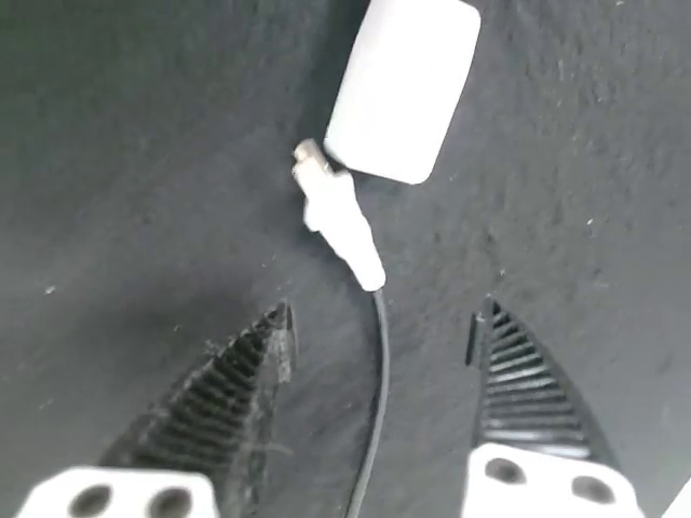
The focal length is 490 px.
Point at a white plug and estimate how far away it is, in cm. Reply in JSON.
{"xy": [332, 209], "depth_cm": 15.5}
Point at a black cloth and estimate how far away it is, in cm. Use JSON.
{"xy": [154, 116], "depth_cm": 13.1}
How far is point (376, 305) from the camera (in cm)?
19.2
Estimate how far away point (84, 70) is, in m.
0.12
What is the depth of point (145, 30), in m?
0.12
